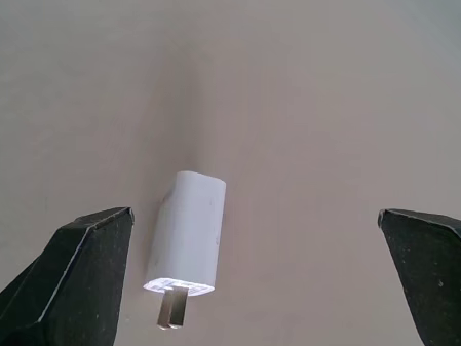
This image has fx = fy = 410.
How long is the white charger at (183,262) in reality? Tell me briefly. 5.9 cm.
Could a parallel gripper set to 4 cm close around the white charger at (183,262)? Yes.
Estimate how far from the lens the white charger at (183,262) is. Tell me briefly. I'd say 14.6 cm.
